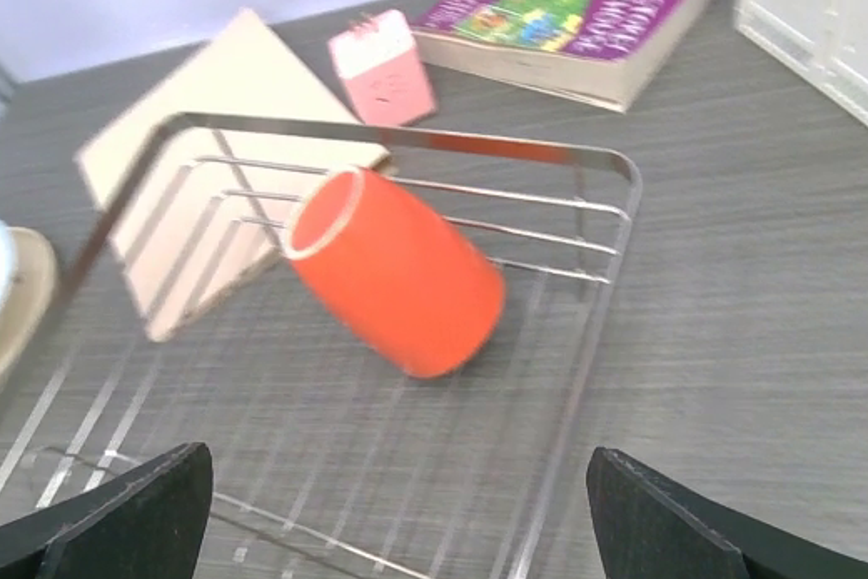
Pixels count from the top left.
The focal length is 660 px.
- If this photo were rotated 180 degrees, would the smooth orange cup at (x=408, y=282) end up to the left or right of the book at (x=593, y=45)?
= right
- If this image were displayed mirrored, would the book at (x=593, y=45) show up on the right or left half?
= left
